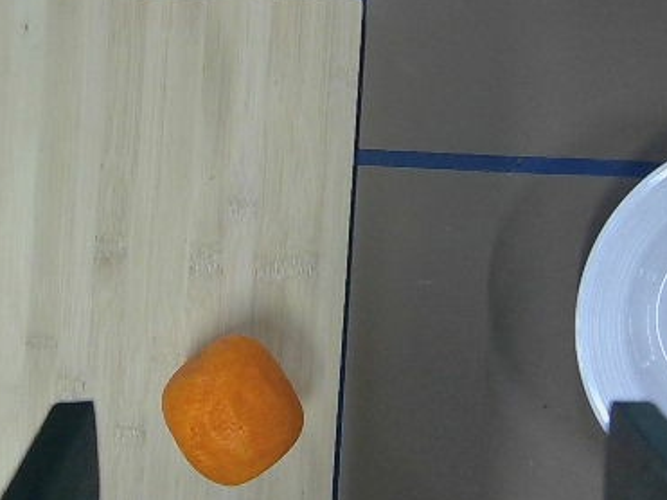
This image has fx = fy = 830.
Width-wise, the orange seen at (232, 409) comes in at 66 mm.
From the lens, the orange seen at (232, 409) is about 427 mm away.
